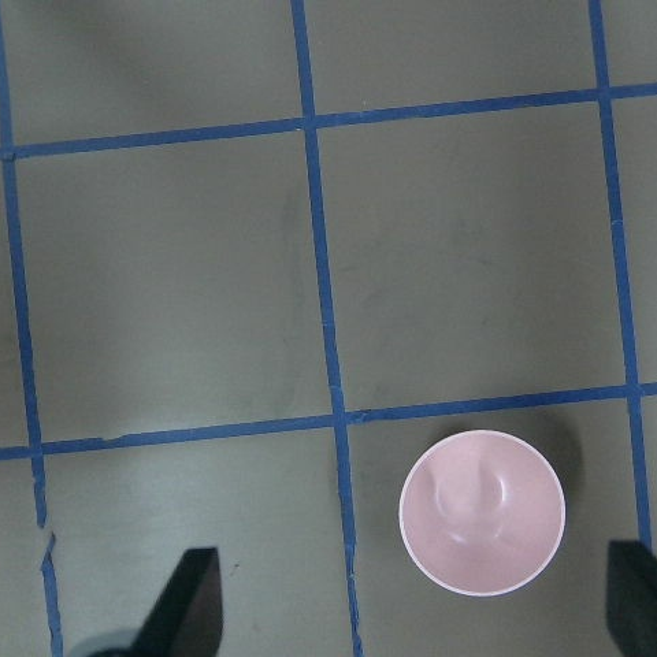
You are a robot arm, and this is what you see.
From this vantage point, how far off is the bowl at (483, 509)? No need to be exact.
50 cm.
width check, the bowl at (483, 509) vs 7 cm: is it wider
Yes.
